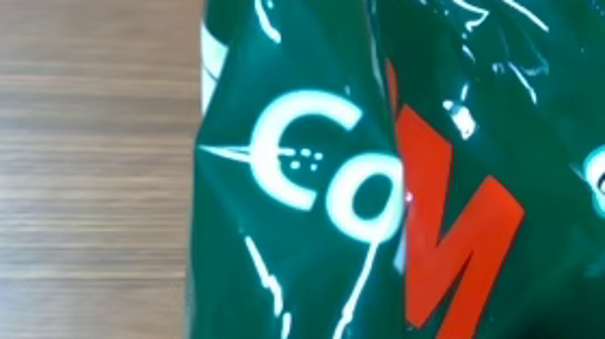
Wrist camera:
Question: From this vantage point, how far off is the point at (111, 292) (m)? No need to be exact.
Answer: It's about 0.22 metres away.

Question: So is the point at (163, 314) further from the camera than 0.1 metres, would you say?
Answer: yes

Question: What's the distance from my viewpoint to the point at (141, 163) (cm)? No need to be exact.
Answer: About 23 centimetres from the camera.

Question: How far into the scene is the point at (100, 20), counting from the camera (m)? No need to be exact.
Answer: 0.24 metres, roughly.

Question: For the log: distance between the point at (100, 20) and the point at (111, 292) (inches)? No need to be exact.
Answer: Straight line: 4 inches.

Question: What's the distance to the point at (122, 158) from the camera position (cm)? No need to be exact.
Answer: It's 23 centimetres away.

